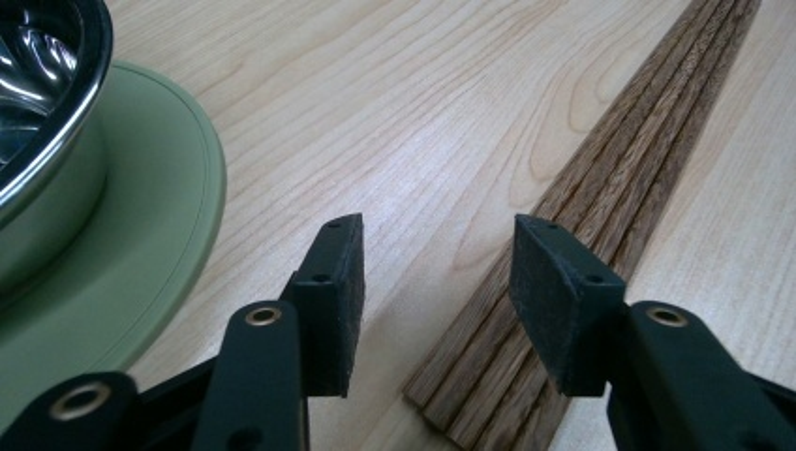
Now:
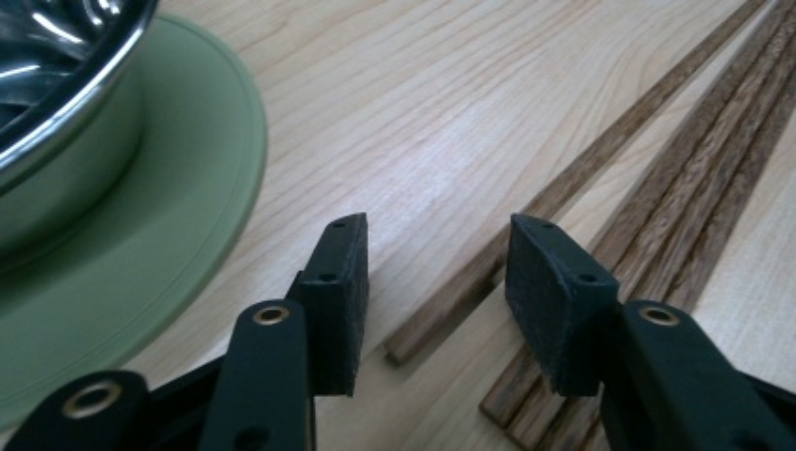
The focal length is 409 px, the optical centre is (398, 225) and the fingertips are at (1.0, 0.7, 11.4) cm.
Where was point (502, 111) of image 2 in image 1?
[444, 138]
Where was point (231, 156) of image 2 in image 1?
[192, 196]
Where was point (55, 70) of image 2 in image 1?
[19, 125]
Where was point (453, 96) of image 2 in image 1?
[398, 126]
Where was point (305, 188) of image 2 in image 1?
[261, 222]
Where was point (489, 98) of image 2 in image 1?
[431, 126]
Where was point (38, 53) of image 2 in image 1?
[3, 111]
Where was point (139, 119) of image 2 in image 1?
[104, 164]
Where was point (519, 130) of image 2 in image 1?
[461, 153]
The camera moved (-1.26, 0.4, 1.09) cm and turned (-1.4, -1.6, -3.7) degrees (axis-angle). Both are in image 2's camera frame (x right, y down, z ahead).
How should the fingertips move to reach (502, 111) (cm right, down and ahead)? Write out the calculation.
In image 1: (444, 138)
Lens distortion: small
Corrected for the turn = (444, 138) rotated by (1.4, 1.6, 3.7) degrees = (462, 131)
Parallax in x = 462 − 502 = -40 px
Pixels from centre = 462 − 398 = 64 px
Depth = (focal length × move right − pixels from centre × move ahead) / parallax = (409 × (-1.26) − 64 × 1.09) / (-40) = (-515.34 − 69.76) / (-40) = -585.1 / (-40) = 14.6 cm
Right of the camera = (x − centre x) × depth / focal length = (502 − 398) × 14.6 / 409 = 3.7 cm
Down from the camera = (y − centre y) × depth / focal length = (111 − 225) × 14.6 / 409 = -4.1 cm
Offset = (right, down, depth) − fingertips = (3.7, -4.1, 14.6) − (1.0, 0.7, 11.4) = (2.7, -4.8, 3.2) cm
Would the fingertips close on that exact spot? no
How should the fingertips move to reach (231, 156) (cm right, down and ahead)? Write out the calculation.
In image 1: (192, 196)
Lens distortion: small
Corrected for the turn = (192, 196) rotated by (1.4, 1.6, 3.7) degrees = (208, 174)
Parallax in x = 208 − 231 = -23 px
Pixels from centre = 208 − 398 = -190 px
Depth = (focal length × move right − pixels from centre × move ahead) / parallax = (409 × (-1.26) − (-190) × 1.09) / (-23) = (-515.34 − (-207.1)) / (-23) = -308.24 / (-23) = 13.4 cm
Right of the camera = (x − centre x) × depth / focal length = (231 − 398) × 13.4 / 409 = -5.5 cm
Down from the camera = (y − centre y) × depth / focal length = (156 − 225) × 13.4 / 409 = -2.3 cm
Offset = (right, down, depth) − fingertips = (-5.5, -2.3, 13.4) − (1.0, 0.7, 11.4) = (-6.5, -3.0, 2.0) cm
Would the fingertips close on that exact spot? no
